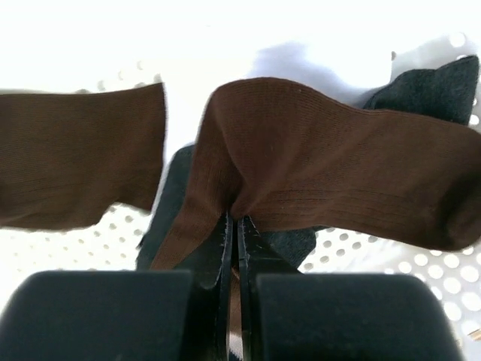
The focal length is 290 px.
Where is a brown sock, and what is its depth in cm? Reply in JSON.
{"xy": [80, 153], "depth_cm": 15.7}
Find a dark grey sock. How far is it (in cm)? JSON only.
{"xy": [441, 93], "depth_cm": 14.1}
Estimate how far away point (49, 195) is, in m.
0.17
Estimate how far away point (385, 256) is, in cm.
19.8
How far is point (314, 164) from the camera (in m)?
0.14
